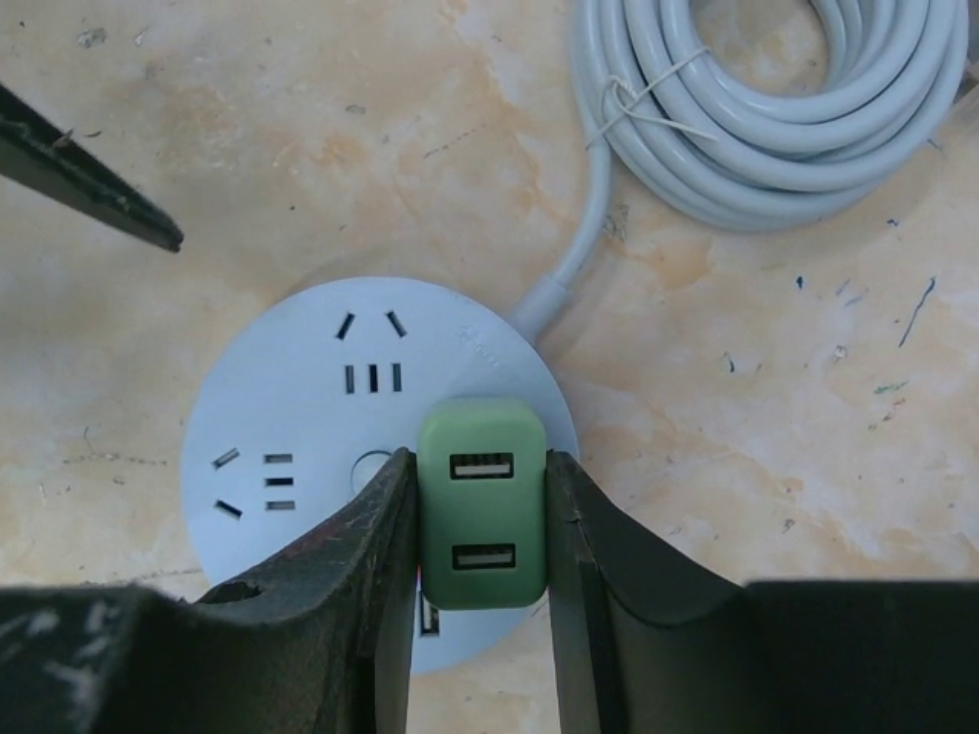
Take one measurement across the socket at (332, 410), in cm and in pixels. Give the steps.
Physical span ≈ 9.7 cm
Opposite edges: (180, 465), (526, 342)
Apparent span = √((526 − 180)² + (465 − 342)²) = 367 px
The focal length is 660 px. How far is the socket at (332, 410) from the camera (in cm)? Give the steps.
Depth = focal length × physical span ÷ apparent span = 660 × 9.7 ÷ 367 = 17.4 cm
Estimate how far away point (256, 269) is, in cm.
20.5
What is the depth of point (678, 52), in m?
0.17
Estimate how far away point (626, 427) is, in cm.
20.7
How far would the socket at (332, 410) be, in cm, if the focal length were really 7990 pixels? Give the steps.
Depth = focal length × physical span ÷ apparent span = 7990 × 9.7 ÷ 367 = 211.2 cm
